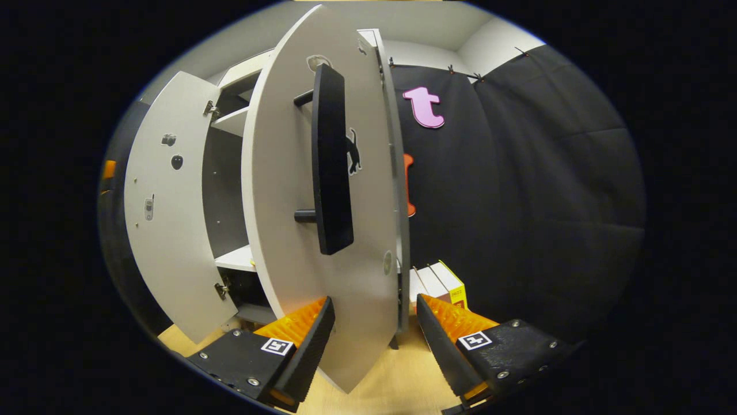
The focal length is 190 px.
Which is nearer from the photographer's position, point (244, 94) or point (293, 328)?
point (293, 328)

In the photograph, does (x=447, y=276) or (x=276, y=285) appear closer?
(x=276, y=285)

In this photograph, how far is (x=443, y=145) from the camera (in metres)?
0.64

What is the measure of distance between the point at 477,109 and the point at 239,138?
0.99m

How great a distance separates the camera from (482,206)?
25.14 inches

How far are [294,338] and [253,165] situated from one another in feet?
0.40

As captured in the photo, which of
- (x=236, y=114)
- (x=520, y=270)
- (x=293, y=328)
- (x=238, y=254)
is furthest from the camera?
(x=520, y=270)

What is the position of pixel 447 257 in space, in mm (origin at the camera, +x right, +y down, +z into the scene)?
(309, 203, 663)

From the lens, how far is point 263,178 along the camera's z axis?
10.1 cm

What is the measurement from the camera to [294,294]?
117 millimetres

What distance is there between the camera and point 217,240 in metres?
0.35

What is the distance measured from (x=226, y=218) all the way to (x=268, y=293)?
0.46 m

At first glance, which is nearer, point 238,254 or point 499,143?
point 238,254

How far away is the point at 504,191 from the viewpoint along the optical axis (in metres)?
0.62

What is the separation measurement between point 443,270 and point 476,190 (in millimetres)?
422

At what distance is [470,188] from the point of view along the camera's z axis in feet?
2.10

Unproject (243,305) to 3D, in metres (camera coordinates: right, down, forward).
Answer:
(-0.370, 0.313, 0.377)

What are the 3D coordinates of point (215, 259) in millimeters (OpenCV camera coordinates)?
(-387, 136, 325)

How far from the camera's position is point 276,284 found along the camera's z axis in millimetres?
105

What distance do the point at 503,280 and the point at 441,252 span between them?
0.39 metres

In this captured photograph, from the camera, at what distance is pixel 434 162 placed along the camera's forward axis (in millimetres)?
648

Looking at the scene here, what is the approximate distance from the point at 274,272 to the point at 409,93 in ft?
2.81

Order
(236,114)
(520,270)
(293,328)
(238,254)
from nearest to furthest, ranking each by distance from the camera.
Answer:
1. (293,328)
2. (236,114)
3. (238,254)
4. (520,270)
